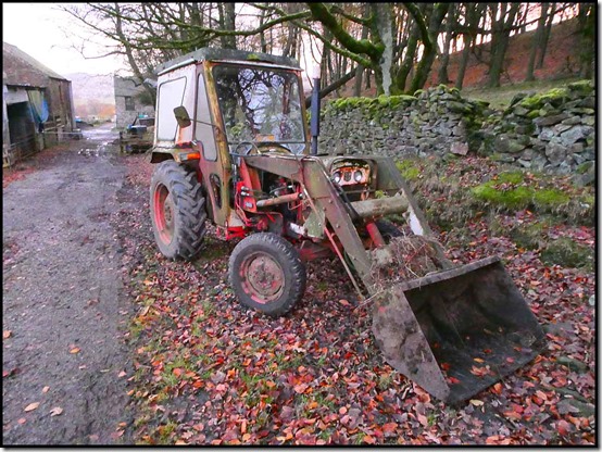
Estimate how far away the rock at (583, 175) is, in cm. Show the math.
Edges: (593, 162), (593, 185)
Actual size ≈ 30.4 cm
Size in the image = 185 - 162 = 23 px
Focal length ≈ 400 px
Distance from the camera = focal length * actual size / size in the image = 400 * 30.4 / 23 = 528.7 cm
